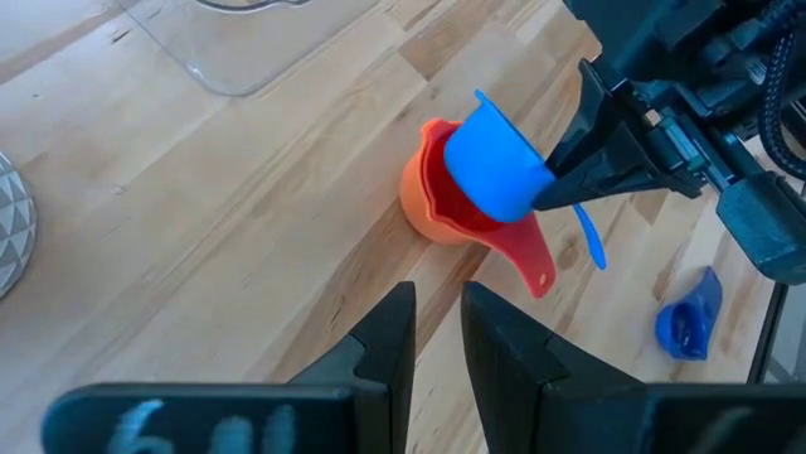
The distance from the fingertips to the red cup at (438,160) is 17.0 centimetres.
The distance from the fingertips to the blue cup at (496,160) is 14.1 centimetres.
